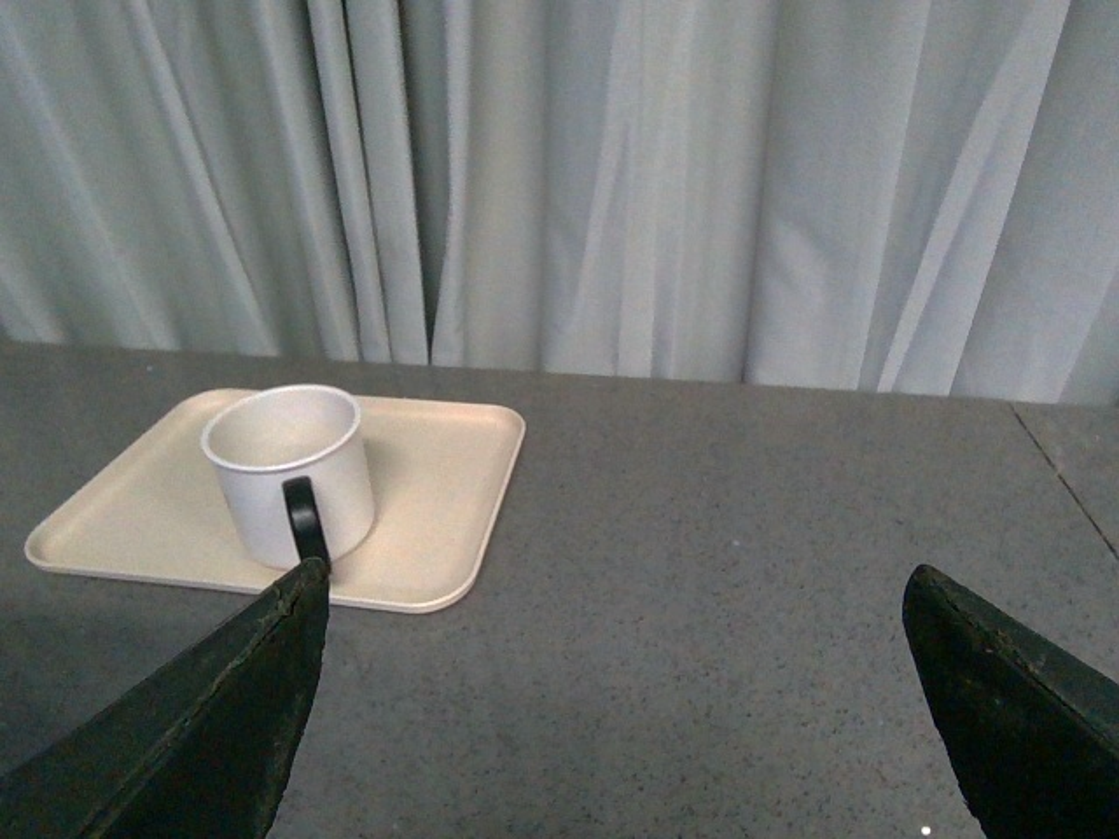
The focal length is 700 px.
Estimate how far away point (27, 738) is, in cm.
35.4
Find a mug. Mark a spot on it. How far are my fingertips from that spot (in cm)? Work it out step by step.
Where the fingertips would meet: at (614, 584), depth ≈ 10.0 cm
Mug: at (292, 436), depth ≈ 47.2 cm
Ahead = object depth - fingertip depth = 47.2 - 10.0 = 37.2 cm
Right of the fingertips ≈ -18.9 cm
Down from the fingertips ≈ -1.7 cm
Distance = sqrt(ahead^2 + right^2 + down^2) = sqrt(37.2^2 + (-18.9)^2 + (-1.7)^2) = 41.8 cm
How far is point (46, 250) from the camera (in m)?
0.704
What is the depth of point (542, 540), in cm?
46.9
